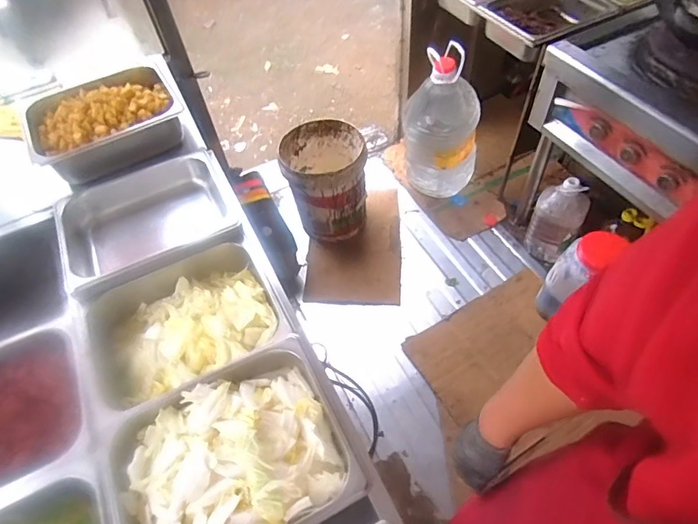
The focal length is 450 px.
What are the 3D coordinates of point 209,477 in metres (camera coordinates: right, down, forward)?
(-0.191, 0.293, 0.613)

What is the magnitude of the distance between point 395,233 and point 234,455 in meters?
1.21

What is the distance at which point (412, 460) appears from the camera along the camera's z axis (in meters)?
1.27

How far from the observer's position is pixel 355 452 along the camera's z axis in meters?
0.64

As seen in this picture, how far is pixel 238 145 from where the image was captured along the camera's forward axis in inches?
108.15

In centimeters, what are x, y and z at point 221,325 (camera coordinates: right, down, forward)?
(-22.4, 11.1, 78.9)

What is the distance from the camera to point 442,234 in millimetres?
1752

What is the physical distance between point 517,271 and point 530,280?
8.8cm

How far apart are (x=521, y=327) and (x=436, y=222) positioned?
541 millimetres

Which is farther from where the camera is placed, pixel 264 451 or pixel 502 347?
pixel 502 347

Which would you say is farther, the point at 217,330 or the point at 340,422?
the point at 217,330

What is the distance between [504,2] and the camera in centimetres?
143.7

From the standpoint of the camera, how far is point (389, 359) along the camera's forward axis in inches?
57.23

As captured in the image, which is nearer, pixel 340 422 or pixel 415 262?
pixel 340 422

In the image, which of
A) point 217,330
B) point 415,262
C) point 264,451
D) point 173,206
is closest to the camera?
point 264,451

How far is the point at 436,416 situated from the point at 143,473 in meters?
0.92

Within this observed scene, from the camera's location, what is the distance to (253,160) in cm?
275.3

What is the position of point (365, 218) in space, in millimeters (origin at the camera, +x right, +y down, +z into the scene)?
(65, -173, 1774)

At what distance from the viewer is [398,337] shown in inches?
58.89

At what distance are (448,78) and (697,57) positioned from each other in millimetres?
671

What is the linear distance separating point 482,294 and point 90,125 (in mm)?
1245

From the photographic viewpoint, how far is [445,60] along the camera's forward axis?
147.2 cm

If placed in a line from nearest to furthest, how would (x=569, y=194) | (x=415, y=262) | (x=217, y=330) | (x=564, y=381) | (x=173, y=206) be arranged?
(x=564, y=381) → (x=217, y=330) → (x=173, y=206) → (x=569, y=194) → (x=415, y=262)
